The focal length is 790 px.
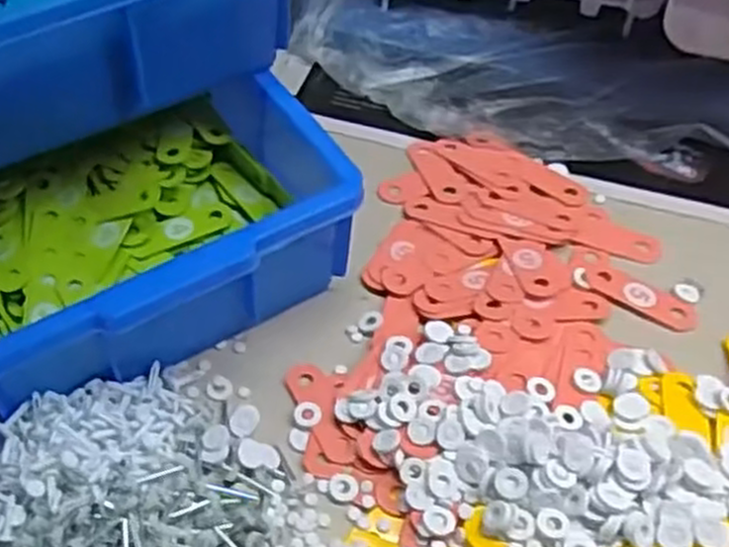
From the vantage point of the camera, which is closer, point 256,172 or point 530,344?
point 530,344

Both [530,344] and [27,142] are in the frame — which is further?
[530,344]

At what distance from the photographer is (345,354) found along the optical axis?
495 millimetres

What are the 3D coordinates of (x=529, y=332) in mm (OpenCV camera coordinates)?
(94, 36, 500)

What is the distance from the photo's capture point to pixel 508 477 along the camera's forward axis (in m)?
0.420

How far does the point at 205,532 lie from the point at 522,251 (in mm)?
276

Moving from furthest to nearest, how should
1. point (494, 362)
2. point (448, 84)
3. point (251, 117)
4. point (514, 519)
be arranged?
point (448, 84) > point (251, 117) > point (494, 362) > point (514, 519)

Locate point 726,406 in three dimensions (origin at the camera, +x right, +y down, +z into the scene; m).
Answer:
(0.194, 0.075, 0.482)

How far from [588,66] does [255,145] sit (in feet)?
0.860

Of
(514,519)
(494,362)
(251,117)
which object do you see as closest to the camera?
(514,519)

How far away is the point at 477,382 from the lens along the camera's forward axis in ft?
1.523

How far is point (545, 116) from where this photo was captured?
642mm

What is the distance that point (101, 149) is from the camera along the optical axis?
53.7 centimetres

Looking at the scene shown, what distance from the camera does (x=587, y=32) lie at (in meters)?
0.659

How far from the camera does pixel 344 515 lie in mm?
432

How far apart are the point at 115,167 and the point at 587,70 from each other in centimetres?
35.5

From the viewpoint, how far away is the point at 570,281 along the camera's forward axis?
1.768 ft

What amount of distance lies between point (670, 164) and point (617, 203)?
0.201ft

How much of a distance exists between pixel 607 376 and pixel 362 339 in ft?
0.459

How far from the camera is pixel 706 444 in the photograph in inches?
18.07

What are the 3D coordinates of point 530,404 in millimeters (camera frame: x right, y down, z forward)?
(88, 73, 460)

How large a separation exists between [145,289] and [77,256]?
11.8 cm

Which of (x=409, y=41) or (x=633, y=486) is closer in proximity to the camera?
(x=633, y=486)
